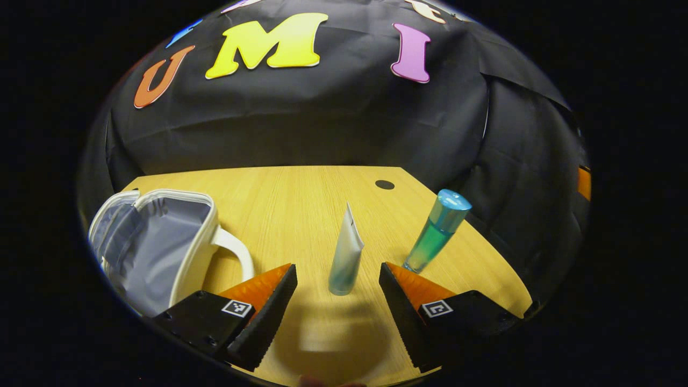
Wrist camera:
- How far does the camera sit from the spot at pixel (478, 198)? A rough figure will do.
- 522mm
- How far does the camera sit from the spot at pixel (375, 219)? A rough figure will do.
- 314mm
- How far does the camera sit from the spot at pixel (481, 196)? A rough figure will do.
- 514mm
